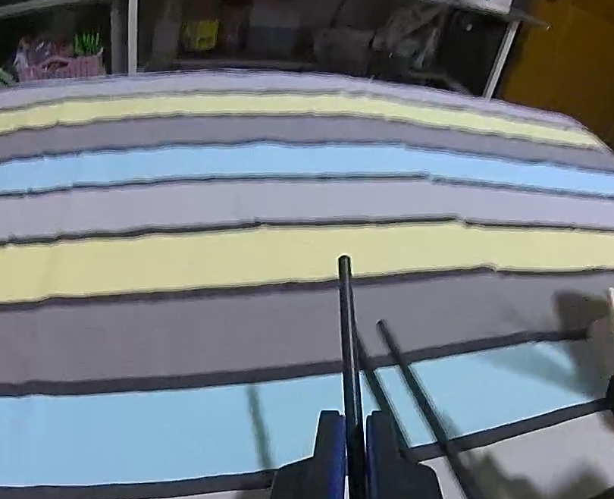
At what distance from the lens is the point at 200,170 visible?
32.4 centimetres

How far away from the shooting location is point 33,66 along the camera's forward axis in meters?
0.917

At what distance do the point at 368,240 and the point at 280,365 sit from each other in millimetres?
108

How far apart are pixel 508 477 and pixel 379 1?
1493 millimetres

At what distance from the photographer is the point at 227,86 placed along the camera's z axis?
44.1 centimetres

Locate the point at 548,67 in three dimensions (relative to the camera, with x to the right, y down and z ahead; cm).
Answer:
(78.6, -63.7, 133.5)

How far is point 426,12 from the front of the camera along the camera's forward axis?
134.1 centimetres

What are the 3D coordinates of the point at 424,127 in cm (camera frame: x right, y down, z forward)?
(11.1, -11.9, 42.9)

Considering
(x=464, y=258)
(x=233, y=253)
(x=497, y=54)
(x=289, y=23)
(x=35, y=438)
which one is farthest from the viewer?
(x=289, y=23)

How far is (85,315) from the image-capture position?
0.721 feet

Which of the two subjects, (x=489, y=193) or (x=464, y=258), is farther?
(x=489, y=193)

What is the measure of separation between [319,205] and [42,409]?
0.209 m

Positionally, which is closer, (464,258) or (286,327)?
(286,327)

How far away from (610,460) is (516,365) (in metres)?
0.076

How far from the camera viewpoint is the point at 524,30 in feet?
4.074

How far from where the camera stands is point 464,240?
30.3 centimetres

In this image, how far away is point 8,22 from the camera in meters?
0.905

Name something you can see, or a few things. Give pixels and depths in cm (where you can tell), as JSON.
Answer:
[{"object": "black chopstick", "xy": [347, 335]}, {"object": "striped table", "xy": [137, 259], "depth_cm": 25.2}]
